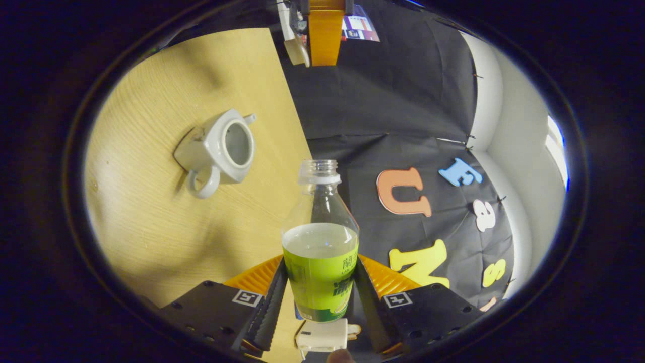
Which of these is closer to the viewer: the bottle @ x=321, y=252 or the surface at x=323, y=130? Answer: The bottle @ x=321, y=252
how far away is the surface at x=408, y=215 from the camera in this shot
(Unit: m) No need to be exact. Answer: About 0.72 m
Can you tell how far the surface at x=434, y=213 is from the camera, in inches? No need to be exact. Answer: About 28 in
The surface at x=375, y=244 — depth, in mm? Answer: About 640 mm
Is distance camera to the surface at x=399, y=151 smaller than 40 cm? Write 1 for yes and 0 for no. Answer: 0
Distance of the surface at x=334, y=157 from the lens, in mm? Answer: About 973 mm
